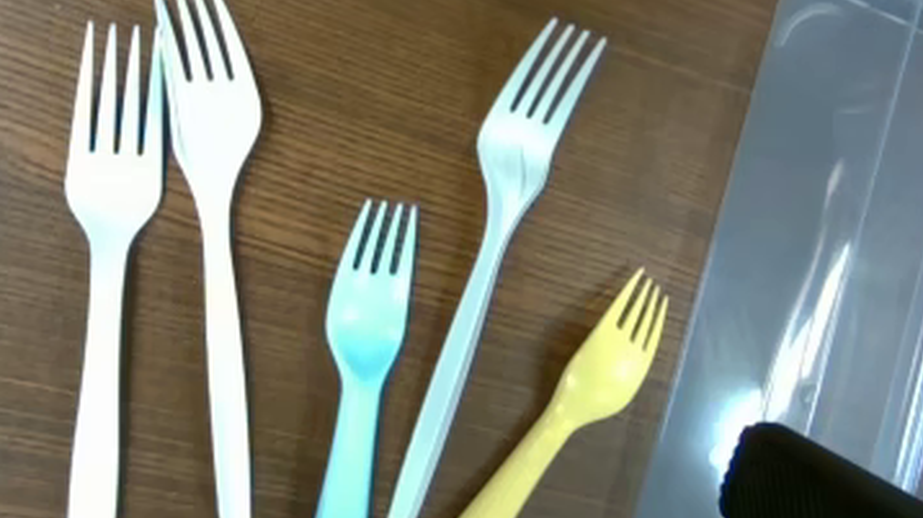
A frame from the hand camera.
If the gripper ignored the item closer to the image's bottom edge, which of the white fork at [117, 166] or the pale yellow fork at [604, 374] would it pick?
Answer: the white fork
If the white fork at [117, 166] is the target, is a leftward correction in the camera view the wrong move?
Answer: no
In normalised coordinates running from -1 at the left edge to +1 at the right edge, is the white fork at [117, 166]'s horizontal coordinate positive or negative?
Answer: negative
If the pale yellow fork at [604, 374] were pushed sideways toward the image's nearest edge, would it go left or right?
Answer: right
